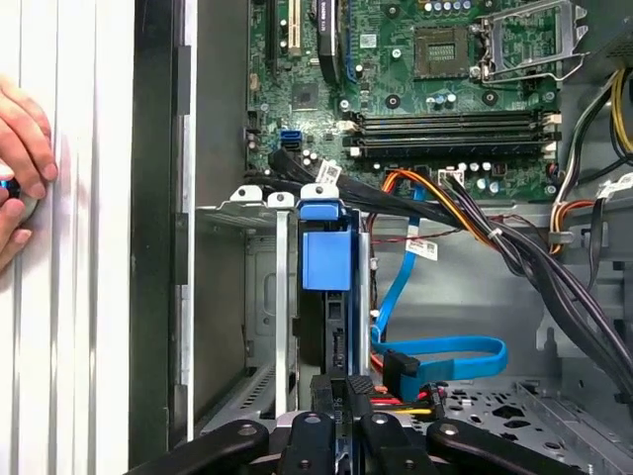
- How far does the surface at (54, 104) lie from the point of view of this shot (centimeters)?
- about 37.6cm
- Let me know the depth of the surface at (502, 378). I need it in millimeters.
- about 314mm
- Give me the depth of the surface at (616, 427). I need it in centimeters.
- about 23.4cm
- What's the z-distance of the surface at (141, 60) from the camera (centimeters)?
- about 17.3cm
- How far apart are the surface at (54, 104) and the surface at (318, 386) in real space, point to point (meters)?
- about 0.390m
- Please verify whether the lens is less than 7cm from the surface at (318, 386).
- no
